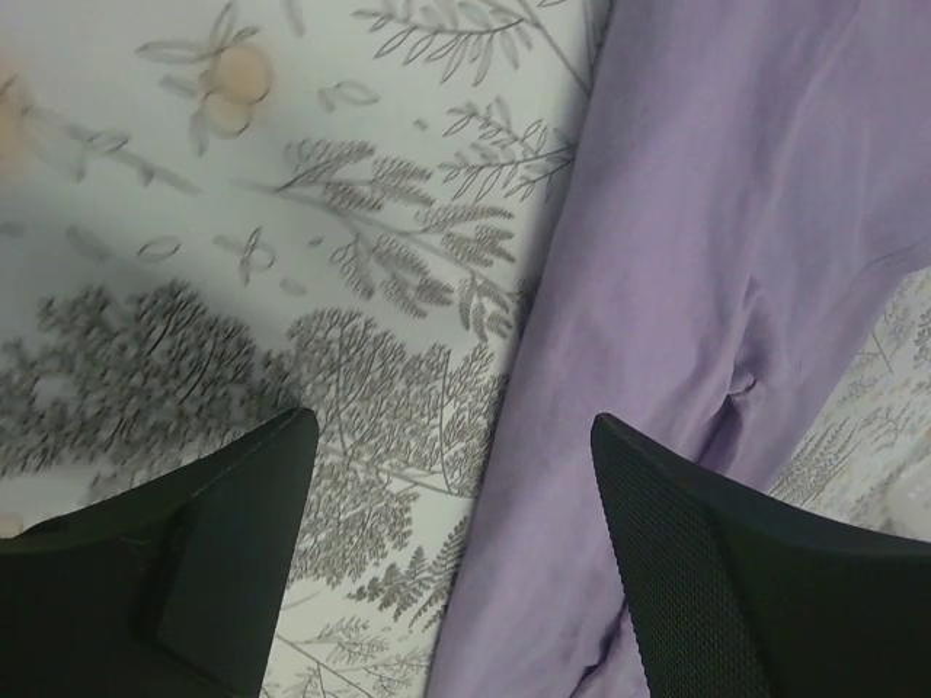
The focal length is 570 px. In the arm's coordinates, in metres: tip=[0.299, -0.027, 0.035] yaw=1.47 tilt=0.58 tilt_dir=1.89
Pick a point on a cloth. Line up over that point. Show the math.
Cloth: pixel (742, 229)
Spot straight below the gripper: (409, 375)
Error right in the picture ≈ 0.110 m
Error up in the picture ≈ 0.027 m
Picture right, in the arm's axes = (cos(yaw), sin(yaw)) = (cos(1.47), sin(1.47)) = (0.101, 0.995)
Picture up, in the arm's axes = (-sin(yaw), cos(yaw)) = (-0.995, 0.101)
Move = error right * picture right + error up * picture up = 0.110 * (0.101, 0.995) + 0.027 * (-0.995, 0.101) = (-0.016, 0.112) m
Target = tip + move = (0.299, -0.027) + (-0.016, 0.112) = (0.283, 0.085) m
Distance to move = sqrt((-0.016)^2 + 0.112^2) = 0.113 m
Lined up already (within 0.02 m)? 0.113 >= 0.02, so no
